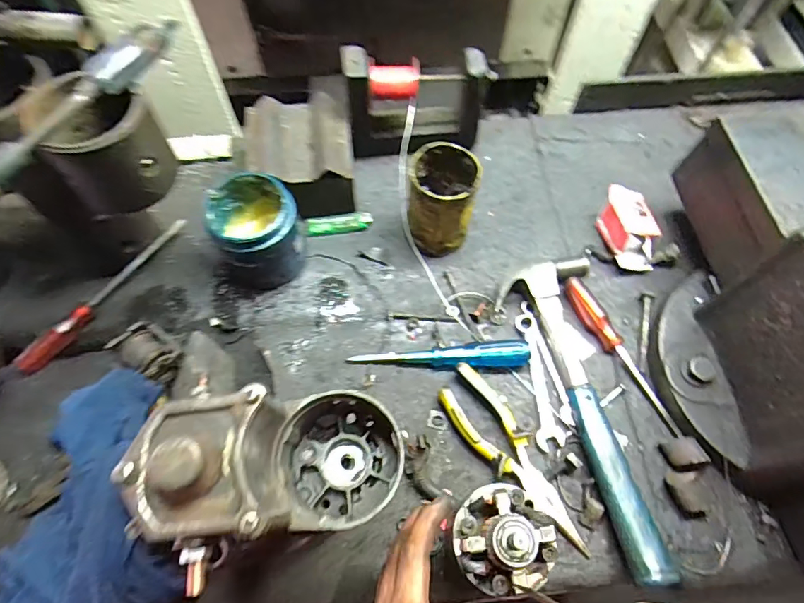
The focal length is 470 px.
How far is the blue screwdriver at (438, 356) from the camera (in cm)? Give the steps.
Edges: (350, 357), (530, 356)
True size parallel to the image plane ≈ 19.4 cm
Size in pixels = √((530 − 350)² + (357 − 356)²) = 180 px
Distance from the camera = focal length × true size / size in pixels = 470 × 19.4 / 180 = 50.7 cm
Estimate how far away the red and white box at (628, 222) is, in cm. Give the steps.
Edges: (608, 187), (652, 270)
True size parallel to the image plane ≈ 11.2 cm
Size in pixels = √((652 − 608)² + (270 − 187)²) = 94 px
Distance from the camera = focal length × true size / size in pixels = 470 × 11.2 / 94 = 56.0 cm
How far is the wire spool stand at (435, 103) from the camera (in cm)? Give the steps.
Edges: (342, 71), (492, 72)
True size parallel to the image plane ≈ 18.6 cm
Size in pixels = √((492 − 342)² + (72 − 71)²) = 150 px
Distance from the camera = focal length × true size / size in pixels = 470 × 18.6 / 150 = 58.3 cm
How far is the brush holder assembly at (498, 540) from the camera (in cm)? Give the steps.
Edges: (503, 482), (503, 596)
True size parallel to the image plane ≈ 7.9 cm
Size in pixels = 596 − 482 = 114 px
Distance from the camera = focal length × true size / size in pixels = 470 × 7.9 / 114 = 32.6 cm
